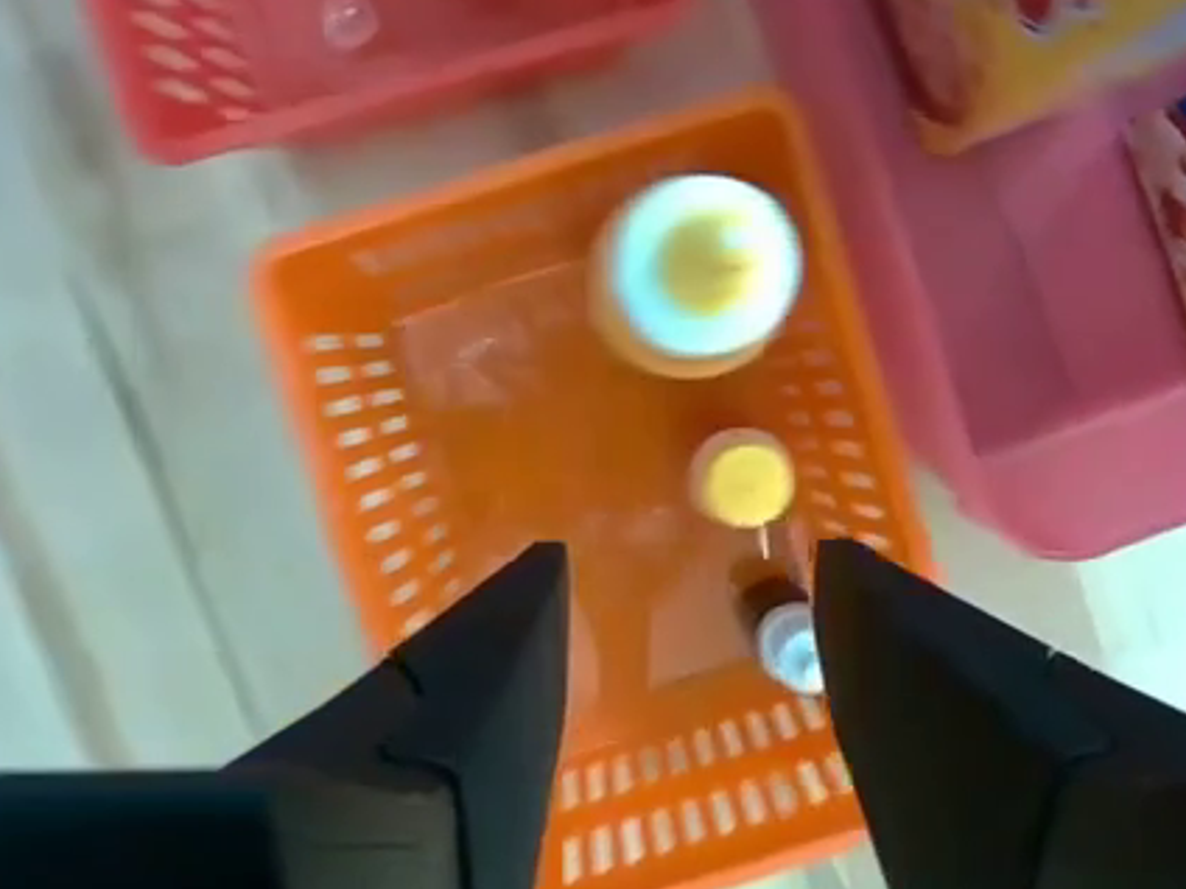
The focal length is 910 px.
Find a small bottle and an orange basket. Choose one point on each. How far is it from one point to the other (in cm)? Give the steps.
Small bottle: pixel (700, 253), depth ≈ 13.4 cm
Orange basket: pixel (496, 440), depth ≈ 23.4 cm
Gap across the image ≈ 5.2 cm
Depth gap = 23.4 − 13.4 = 10.0 cm
Straight-line distance = √(gap across the image² + depth gap²) = √(5.2² + 10.0²) = 11.3 cm
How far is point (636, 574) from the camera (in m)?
0.239
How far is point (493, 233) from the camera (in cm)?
19.8
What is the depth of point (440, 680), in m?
0.070
